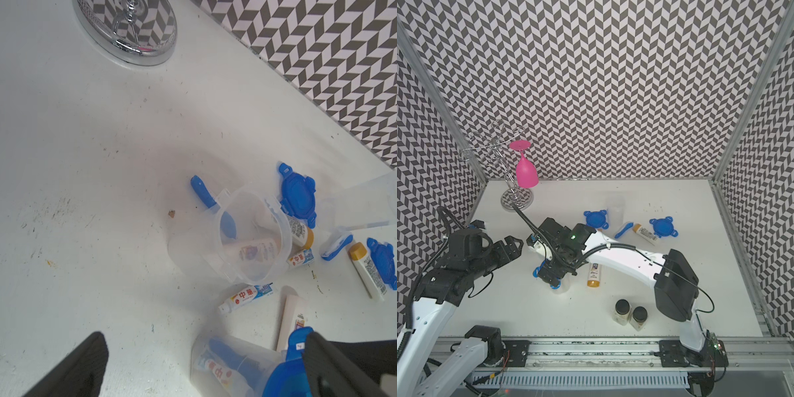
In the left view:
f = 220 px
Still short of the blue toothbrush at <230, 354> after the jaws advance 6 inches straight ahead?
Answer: Nope.
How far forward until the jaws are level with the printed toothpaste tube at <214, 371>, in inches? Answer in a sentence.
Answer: In the pointing direction, the distance still to close between the jaws and the printed toothpaste tube at <214, 371> is 3.2 inches.
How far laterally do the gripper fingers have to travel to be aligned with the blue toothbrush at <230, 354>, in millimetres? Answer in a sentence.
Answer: I need to move sideways to line up with the blue toothbrush at <230, 354>, and the move is 38 millimetres right.
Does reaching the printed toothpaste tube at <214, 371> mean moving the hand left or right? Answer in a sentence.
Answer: The lateral correction needed for the printed toothpaste tube at <214, 371> is to the right.
